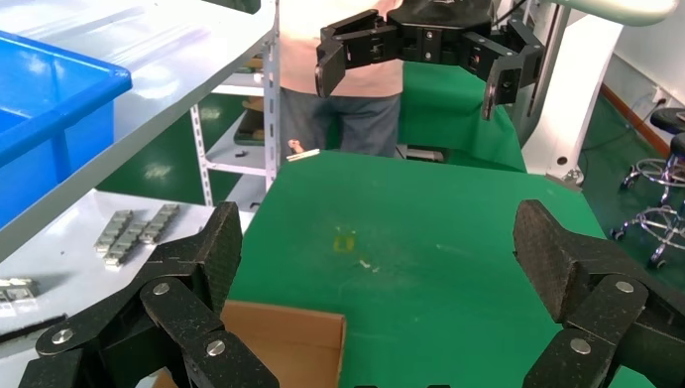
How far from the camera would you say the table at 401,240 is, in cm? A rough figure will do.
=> 71 centimetres
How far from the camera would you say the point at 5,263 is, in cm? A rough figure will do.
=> 79 centimetres
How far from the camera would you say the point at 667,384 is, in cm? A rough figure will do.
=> 10 centimetres
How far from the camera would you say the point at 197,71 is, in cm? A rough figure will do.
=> 51 centimetres
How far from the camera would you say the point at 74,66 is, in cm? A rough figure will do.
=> 35 centimetres
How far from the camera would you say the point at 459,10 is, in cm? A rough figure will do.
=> 31 centimetres
